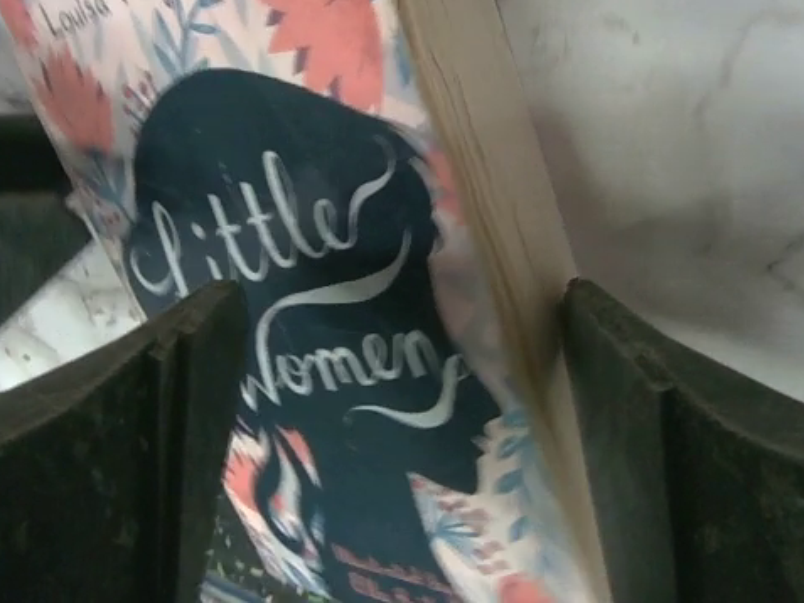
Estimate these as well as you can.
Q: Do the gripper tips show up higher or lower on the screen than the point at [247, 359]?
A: higher
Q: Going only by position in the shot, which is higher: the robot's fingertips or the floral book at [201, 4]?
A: the floral book at [201, 4]
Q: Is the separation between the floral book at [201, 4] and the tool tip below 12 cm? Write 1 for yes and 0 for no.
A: 1
